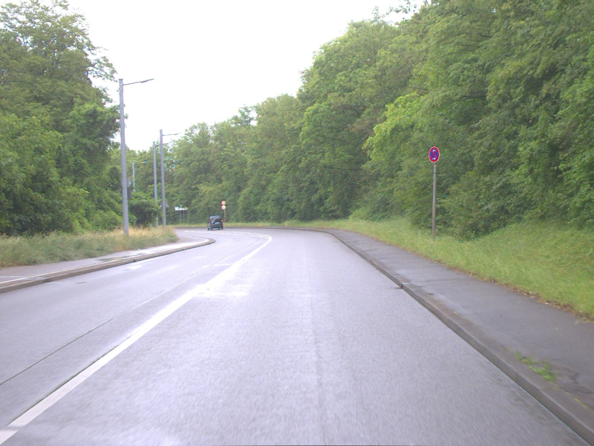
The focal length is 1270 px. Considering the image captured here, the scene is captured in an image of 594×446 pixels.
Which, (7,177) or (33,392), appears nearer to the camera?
(33,392)

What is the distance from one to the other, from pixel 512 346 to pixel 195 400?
13.0ft

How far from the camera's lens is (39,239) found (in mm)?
43694

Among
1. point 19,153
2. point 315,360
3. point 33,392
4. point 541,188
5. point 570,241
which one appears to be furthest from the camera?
point 19,153

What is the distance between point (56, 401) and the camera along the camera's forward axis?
9960mm

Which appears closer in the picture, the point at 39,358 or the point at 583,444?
the point at 583,444

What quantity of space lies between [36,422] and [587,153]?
77.3 ft

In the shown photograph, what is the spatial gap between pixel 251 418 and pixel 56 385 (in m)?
2.55

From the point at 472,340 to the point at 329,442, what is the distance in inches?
240

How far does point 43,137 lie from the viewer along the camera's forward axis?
171 feet

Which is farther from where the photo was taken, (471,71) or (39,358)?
(471,71)

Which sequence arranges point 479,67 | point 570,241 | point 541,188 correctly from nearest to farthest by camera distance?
1. point 570,241
2. point 541,188
3. point 479,67

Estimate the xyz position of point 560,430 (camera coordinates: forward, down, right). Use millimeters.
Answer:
(8521, 1381, 1769)

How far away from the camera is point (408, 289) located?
22.2 metres

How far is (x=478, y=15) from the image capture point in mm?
50541

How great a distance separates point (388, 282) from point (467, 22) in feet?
74.0

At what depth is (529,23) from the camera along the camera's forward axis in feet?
119

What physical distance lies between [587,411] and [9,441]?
388cm

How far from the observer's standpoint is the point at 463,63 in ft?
146

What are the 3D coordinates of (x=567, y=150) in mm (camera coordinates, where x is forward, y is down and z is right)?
(33374, -1894, 7105)

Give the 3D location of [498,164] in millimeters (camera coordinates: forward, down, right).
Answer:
(43421, -1974, 6901)

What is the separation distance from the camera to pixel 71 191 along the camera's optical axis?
180ft

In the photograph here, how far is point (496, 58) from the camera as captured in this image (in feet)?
140
